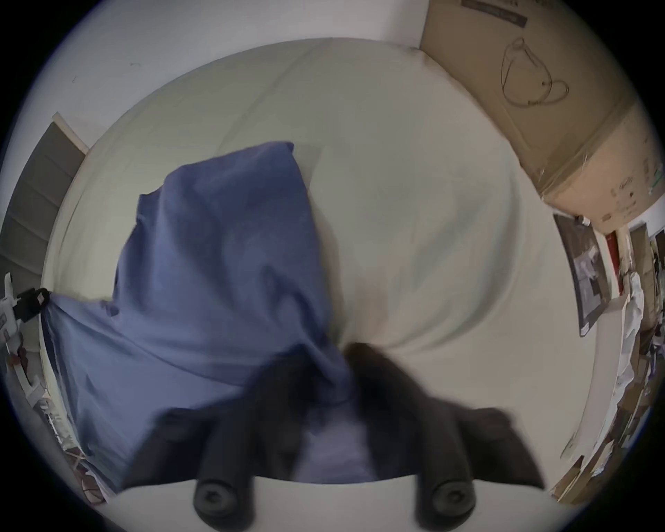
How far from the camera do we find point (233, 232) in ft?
0.389

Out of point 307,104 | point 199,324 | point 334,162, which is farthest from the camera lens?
point 307,104

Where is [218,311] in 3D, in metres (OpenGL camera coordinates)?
(-0.069, -0.027, -0.104)

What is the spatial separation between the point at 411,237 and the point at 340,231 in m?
0.048

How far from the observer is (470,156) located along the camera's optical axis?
148 millimetres

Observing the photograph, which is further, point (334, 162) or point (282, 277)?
point (334, 162)

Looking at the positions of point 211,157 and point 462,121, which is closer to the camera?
point 211,157

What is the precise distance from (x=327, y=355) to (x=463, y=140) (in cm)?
24.3

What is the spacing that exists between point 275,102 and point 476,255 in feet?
0.835

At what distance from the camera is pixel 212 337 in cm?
10.1

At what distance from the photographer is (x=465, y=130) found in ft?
0.532

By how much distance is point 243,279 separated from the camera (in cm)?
11.1

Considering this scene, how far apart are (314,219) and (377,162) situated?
0.235ft

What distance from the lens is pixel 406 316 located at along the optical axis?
0.110 meters

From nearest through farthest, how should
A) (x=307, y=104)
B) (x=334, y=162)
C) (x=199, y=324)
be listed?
(x=199, y=324) → (x=334, y=162) → (x=307, y=104)

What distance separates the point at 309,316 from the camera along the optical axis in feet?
0.349

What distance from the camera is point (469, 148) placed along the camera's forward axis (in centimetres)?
15.2

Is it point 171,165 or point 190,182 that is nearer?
point 190,182

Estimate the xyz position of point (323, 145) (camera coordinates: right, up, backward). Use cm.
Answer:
(-0.7, 10.2, -14.6)

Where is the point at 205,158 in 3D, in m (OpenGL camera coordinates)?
(-0.124, 0.106, -0.147)

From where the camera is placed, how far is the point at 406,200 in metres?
0.131

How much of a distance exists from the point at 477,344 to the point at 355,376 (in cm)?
9.0

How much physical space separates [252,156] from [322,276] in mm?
103
